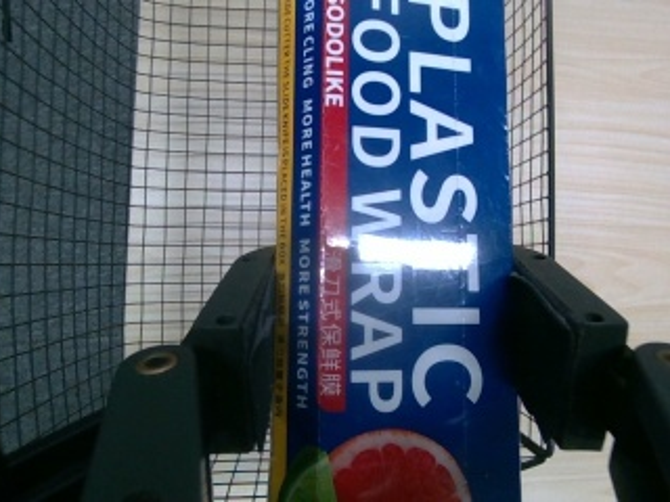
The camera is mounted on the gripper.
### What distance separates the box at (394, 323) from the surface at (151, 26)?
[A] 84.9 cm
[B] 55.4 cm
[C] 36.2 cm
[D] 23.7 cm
C

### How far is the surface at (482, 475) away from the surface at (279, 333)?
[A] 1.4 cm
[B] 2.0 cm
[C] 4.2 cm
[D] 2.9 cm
C

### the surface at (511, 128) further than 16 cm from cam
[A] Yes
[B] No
A

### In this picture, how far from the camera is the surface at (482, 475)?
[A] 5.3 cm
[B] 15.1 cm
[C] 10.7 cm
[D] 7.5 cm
D

